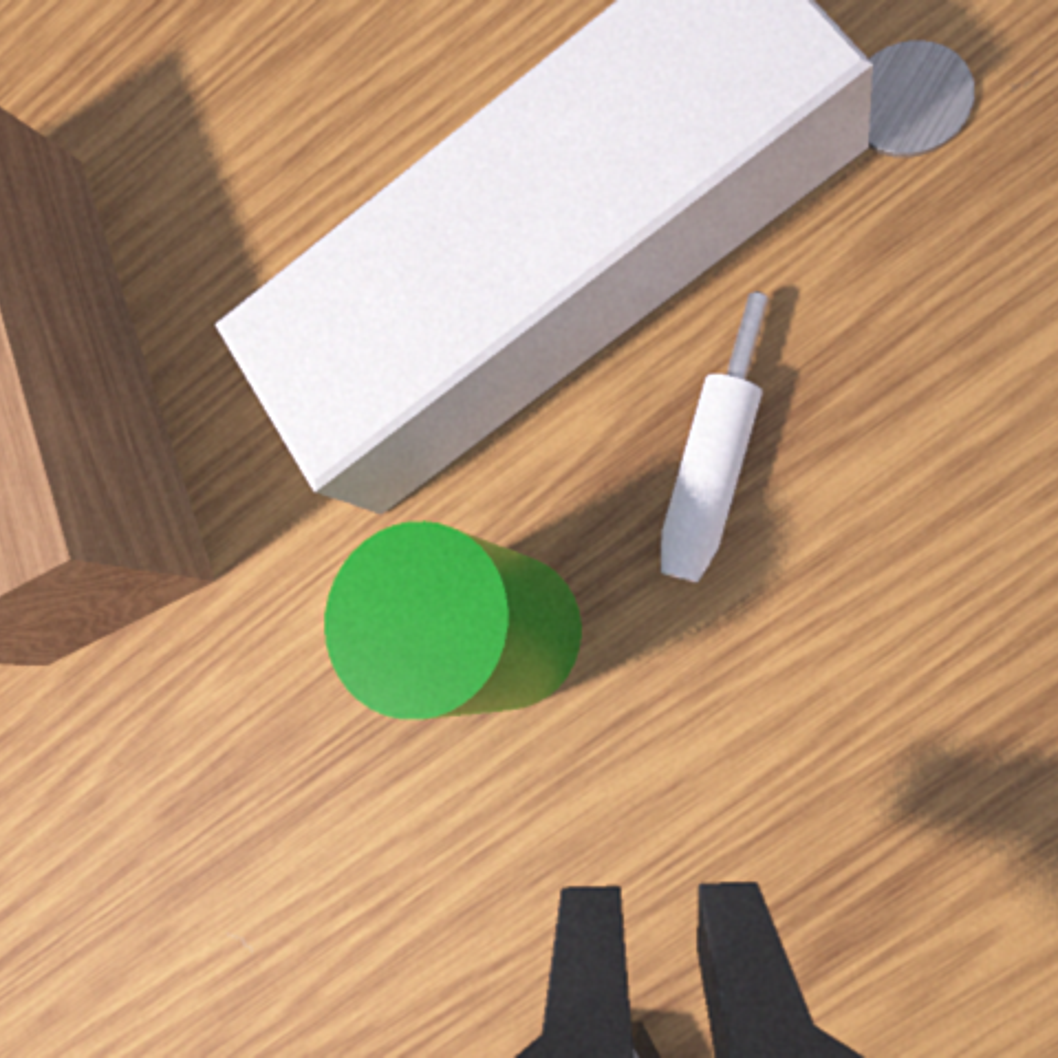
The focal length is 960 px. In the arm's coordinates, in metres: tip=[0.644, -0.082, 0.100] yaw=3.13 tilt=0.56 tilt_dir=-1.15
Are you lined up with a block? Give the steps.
Block: at (545, 232)
Going straight down, the gripper lands at: (705, 857)
Error right in the image ≈ -0.019 m
Error up in the image ≈ 0.109 m
Image right, in the arm's axes = (cos(yaw), sin(yaw)) = (cos(3.13), sin(3.13)) = (-1.000, 0.012)
Image up, in the arm's axes = (-sin(yaw), cos(yaw)) = (-0.012, -1.000)
Move = error right × image right + error up × image up = -0.019 × (-1.000, 0.012) + 0.109 × (-0.012, -1.000) = (0.018, -0.109) m
Target = tip + move = (0.644, -0.082) + (0.018, -0.109) = (0.662, -0.191) m
Length of the move = √(0.018² + (-0.109)²) = 0.110 m
Lined up (within 0.02 m)? 0.110 ≥ 0.02, so no
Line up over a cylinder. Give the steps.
Cylinder: at (448, 624)
Going straight down, the gripper lands at: (705, 857)
Error right in the image ≈ -0.031 m
Error up in the image ≈ 0.041 m
Image right, in the arm's axes = (cos(yaw), sin(yaw)) = (cos(3.13), sin(3.13)) = (-1.000, 0.012)
Image up, in the arm's axes = (-sin(yaw), cos(yaw)) = (-0.012, -1.000)
Move = error right × image right + error up × image up = -0.031 × (-1.000, 0.012) + 0.041 × (-0.012, -1.000) = (0.031, -0.041) m
Target = tip + move = (0.644, -0.082) + (0.031, -0.041) = (0.675, -0.123) m
Length of the move = √(0.031² + (-0.041)²) = 0.051 m
Already lined up (within 0.02 m)? 0.051 ≥ 0.02, so no
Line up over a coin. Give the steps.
Coin: at (918, 98)
Going straight down, the gripper lands at: (705, 857)
Error right in the image ≈ 0.047 m
Error up in the image ≈ 0.139 m
Image right, in the arm's axes = (cos(yaw), sin(yaw)) = (cos(3.13), sin(3.13)) = (-1.000, 0.012)
Image up, in the arm's axes = (-sin(yaw), cos(yaw)) = (-0.012, -1.000)
Move = error right × image right + error up × image up = 0.047 × (-1.000, 0.012) + 0.139 × (-0.012, -1.000) = (-0.049, -0.138) m
Target = tip + move = (0.644, -0.082) + (-0.049, -0.138) = (0.595, -0.220) m
Length of the move = √((-0.049)² + (-0.138)²) = 0.146 m
Already lined up (within 0.02 m)? 0.146 ≥ 0.02, so no
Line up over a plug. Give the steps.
Plug: at (713, 455)
Going straight down, the gripper lands at: (705, 857)
Error right in the image ≈ 0.006 m
Error up in the image ≈ 0.071 m
Image right, in the arm's axes = (cos(yaw), sin(yaw)) = (cos(3.13), sin(3.13)) = (-1.000, 0.012)
Image up, in the arm's axes = (-sin(yaw), cos(yaw)) = (-0.012, -1.000)
Move = error right × image right + error up × image up = 0.006 × (-1.000, 0.012) + 0.071 × (-0.012, -1.000) = (-0.007, -0.071) m
Target = tip + move = (0.644, -0.082) + (-0.007, -0.071) = (0.637, -0.153) m
Length of the move = √((-0.007)² + (-0.071)²) = 0.071 m
Already lined up (within 0.02 m)? 0.071 ≥ 0.02, so no
